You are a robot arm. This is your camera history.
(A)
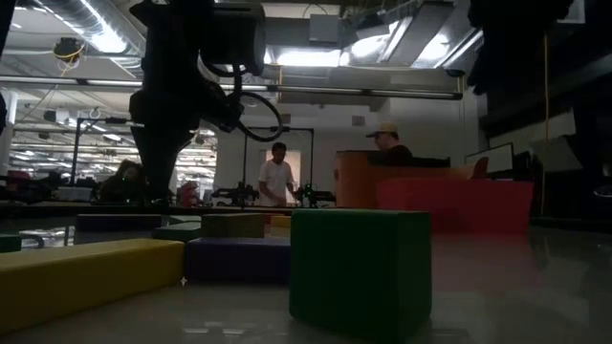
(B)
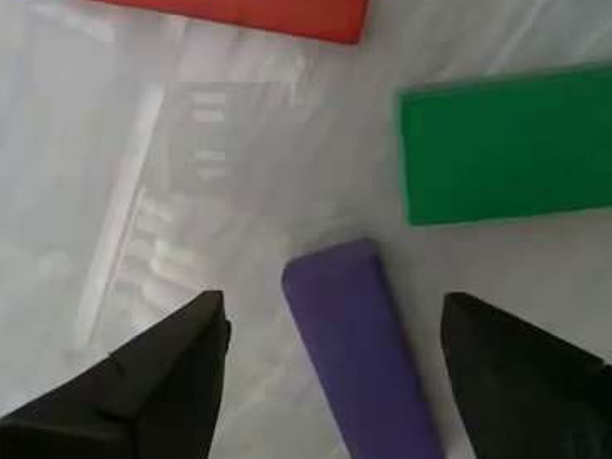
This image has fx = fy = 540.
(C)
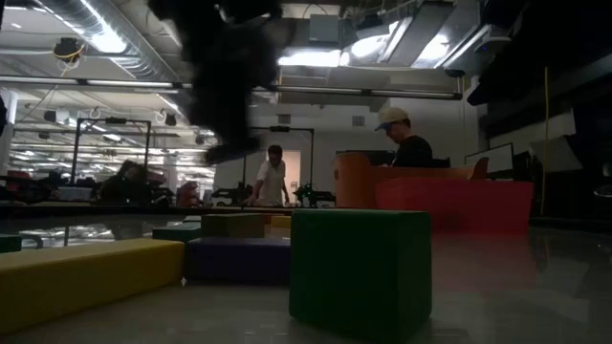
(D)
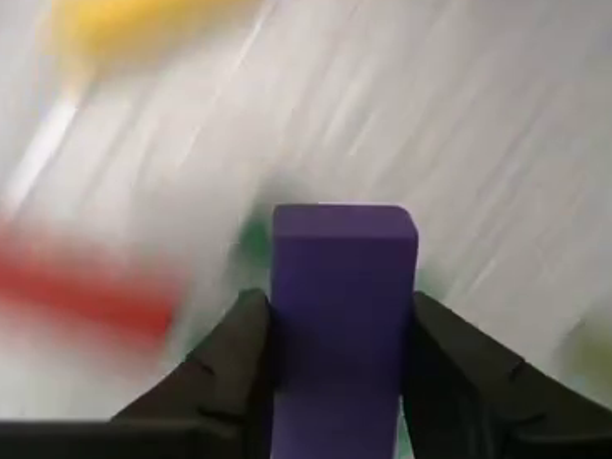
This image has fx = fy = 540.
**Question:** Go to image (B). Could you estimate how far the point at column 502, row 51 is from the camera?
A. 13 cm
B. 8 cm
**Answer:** A.

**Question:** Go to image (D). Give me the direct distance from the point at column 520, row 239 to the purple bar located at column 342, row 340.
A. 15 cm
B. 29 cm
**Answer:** A.

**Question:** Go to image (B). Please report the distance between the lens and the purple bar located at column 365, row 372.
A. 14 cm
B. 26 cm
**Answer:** A.

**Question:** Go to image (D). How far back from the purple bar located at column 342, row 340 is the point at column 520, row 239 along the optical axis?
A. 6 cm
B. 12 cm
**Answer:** B.

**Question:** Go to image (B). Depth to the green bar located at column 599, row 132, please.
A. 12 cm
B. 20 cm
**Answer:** A.

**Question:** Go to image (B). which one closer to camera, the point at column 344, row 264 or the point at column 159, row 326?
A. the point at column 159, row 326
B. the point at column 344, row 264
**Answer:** A.

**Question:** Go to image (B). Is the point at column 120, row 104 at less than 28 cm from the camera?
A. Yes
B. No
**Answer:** A.

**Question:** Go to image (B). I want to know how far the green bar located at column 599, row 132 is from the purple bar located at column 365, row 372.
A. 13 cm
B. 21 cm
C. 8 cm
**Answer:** C.

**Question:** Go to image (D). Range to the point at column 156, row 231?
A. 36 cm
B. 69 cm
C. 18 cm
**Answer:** C.

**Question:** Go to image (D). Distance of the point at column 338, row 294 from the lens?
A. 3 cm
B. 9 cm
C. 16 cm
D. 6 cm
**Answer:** B.

